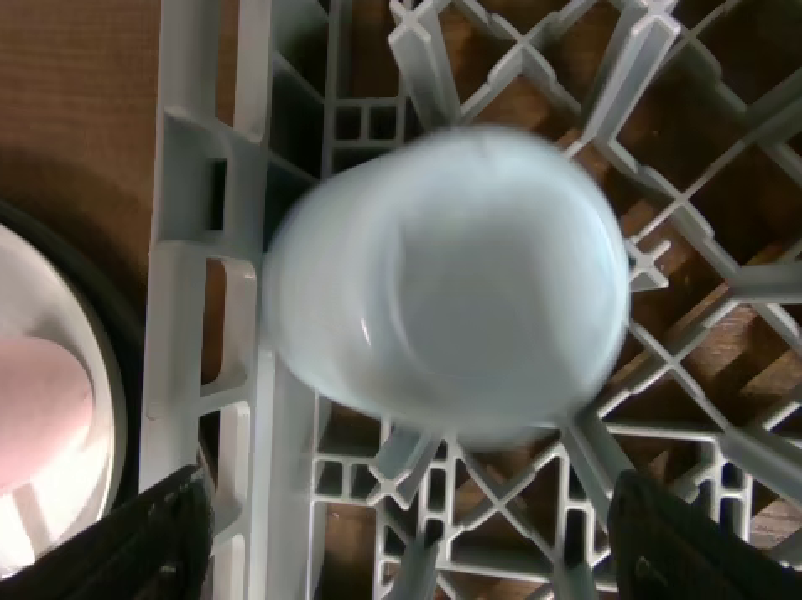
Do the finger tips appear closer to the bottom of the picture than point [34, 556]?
no

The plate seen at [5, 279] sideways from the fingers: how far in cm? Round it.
left 18

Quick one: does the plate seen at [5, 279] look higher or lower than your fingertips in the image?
higher

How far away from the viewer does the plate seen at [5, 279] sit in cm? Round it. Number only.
25

